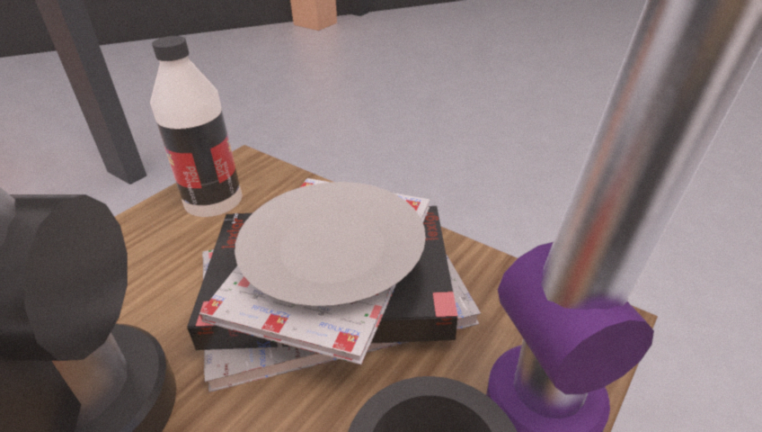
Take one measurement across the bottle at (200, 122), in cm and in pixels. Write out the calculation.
True span ≈ 6.3 cm
Opposite edges: (160, 135), (223, 115)
Apparent span = sqrt((223 - 160)^2 + (135 - 115)^2) = 66 px
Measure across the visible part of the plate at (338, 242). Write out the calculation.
True span ≈ 15.2 cm
Opposite edges: (236, 255), (424, 232)
Apparent span = sqrt((424 - 236)^2 + (255 - 232)^2) = 189 px
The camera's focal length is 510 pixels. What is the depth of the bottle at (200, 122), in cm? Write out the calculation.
Depth = focal length * true span / apparent span = 510 * 6.3 / 66 = 48.7 cm
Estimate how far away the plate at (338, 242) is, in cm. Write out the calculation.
Depth = focal length * true span / apparent span = 510 * 15.2 / 189 = 41.0 cm
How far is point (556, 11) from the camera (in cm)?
321.5
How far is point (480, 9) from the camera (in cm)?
328.9
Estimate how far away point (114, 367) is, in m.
0.341
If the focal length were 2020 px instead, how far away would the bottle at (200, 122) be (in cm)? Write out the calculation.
Depth = focal length * true span / apparent span = 2020 * 6.3 / 66 = 192.8 cm
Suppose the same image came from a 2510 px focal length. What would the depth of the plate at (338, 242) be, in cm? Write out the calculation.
Depth = focal length * true span / apparent span = 2510 * 15.2 / 189 = 201.9 cm
